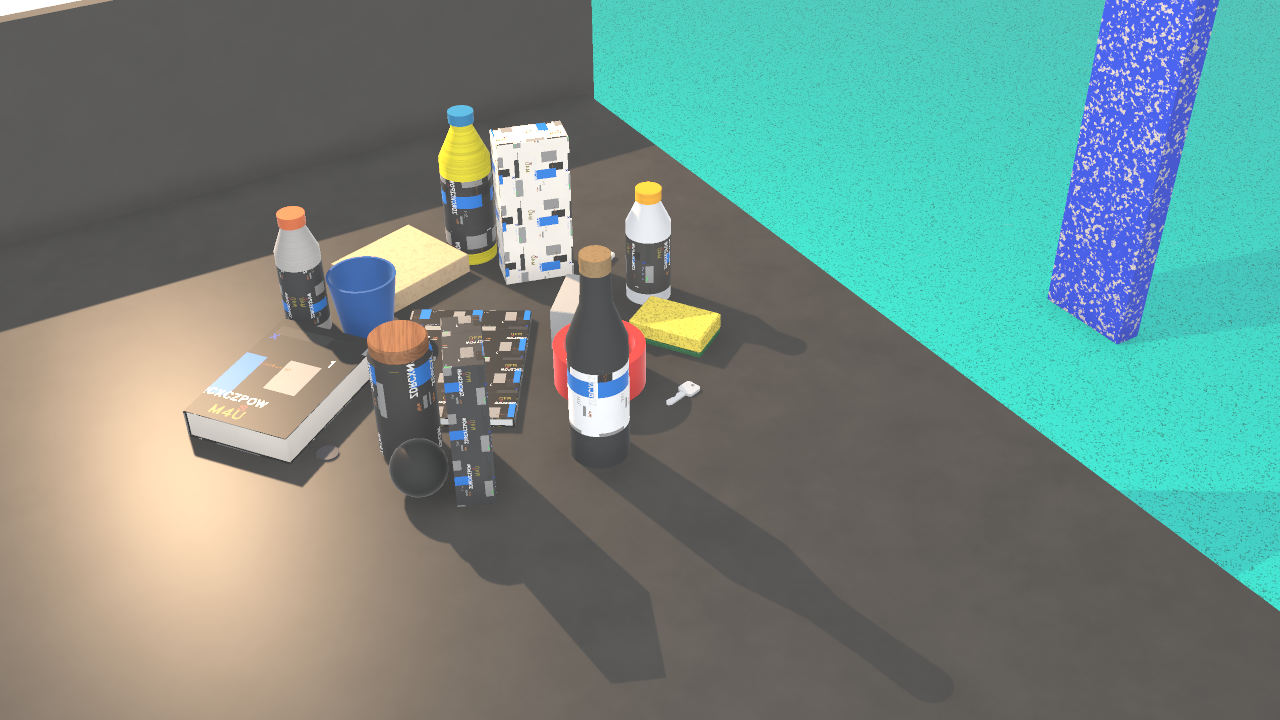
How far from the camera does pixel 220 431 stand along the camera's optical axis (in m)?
1.428

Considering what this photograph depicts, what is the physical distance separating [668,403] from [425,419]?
261mm

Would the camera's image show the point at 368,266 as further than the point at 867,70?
No

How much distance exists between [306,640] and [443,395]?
0.344 metres

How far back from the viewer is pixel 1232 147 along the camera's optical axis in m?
3.632

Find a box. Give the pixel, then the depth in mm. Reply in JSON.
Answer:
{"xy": [468, 409], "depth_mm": 1291}

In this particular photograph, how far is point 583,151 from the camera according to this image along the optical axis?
76.85 inches

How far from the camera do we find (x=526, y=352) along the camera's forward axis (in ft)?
5.120

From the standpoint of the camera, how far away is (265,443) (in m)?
1.411

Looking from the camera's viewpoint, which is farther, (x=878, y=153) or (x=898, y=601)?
(x=878, y=153)

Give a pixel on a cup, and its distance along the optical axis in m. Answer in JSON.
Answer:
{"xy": [358, 302], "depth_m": 1.529}

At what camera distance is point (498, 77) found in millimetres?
2008

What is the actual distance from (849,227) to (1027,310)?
0.489 metres

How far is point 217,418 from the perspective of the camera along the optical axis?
55.85 inches

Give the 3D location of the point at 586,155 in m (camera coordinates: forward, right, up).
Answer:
(1.942, -0.074, 0.281)

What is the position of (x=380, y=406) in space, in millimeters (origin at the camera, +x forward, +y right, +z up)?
(1368, -251, -45)

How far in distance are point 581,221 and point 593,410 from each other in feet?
1.612

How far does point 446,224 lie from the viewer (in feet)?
5.571

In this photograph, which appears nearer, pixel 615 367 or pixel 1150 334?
pixel 615 367
